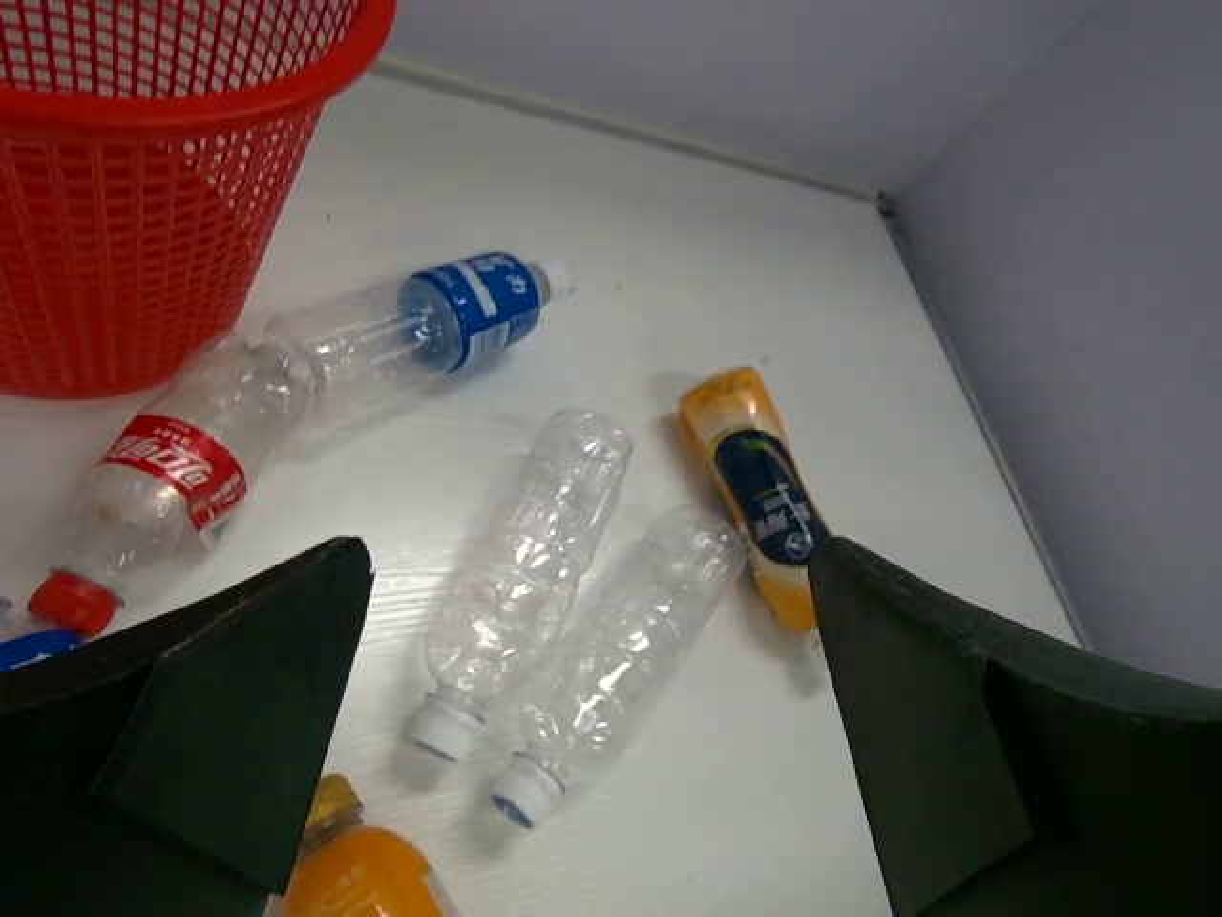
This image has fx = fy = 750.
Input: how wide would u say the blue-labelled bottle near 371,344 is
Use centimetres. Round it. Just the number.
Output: 6
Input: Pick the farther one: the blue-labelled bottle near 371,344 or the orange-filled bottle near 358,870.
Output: blue-labelled bottle
